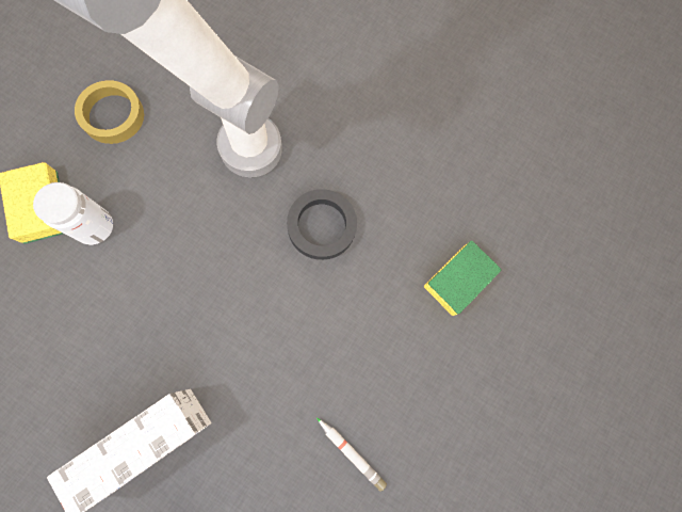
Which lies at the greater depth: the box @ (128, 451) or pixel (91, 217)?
pixel (91, 217)
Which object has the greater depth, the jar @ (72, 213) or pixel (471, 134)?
pixel (471, 134)
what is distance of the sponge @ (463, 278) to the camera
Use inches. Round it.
28
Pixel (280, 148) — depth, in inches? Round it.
29
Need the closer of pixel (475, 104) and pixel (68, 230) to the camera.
pixel (68, 230)
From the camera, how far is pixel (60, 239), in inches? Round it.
28
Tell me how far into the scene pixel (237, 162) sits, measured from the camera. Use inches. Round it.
28
